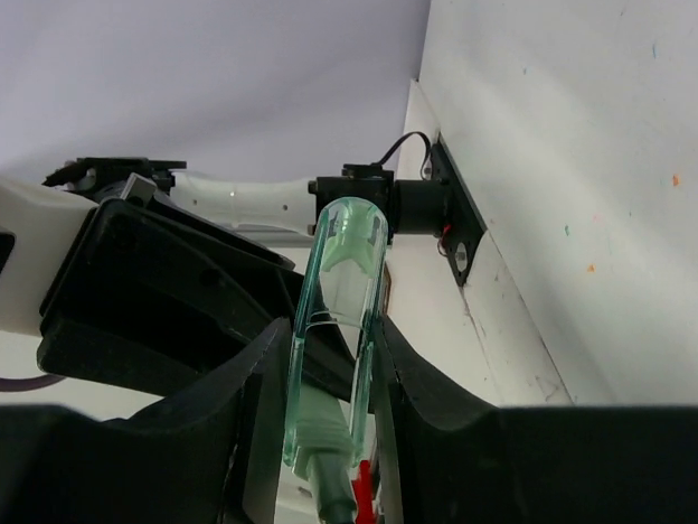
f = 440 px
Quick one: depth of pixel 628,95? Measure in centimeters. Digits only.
22.1
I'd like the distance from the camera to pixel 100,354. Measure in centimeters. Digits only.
16.2
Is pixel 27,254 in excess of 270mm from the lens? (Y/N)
N.
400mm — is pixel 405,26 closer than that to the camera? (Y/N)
N.
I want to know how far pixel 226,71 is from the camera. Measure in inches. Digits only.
26.0
